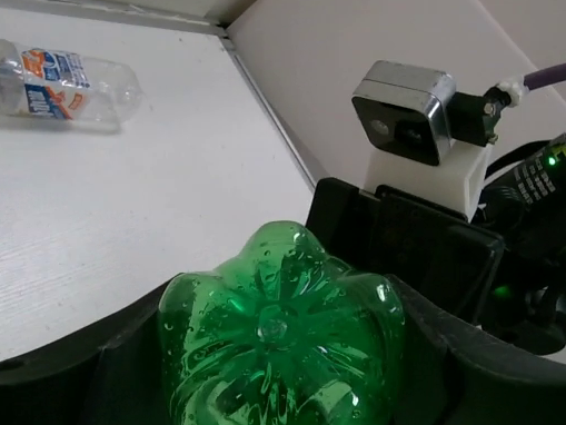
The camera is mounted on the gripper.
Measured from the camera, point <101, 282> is 461 millimeters away.
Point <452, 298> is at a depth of 181 millimeters.
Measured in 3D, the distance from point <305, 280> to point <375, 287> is 19 millimeters.
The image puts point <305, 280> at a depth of 114 millimeters.
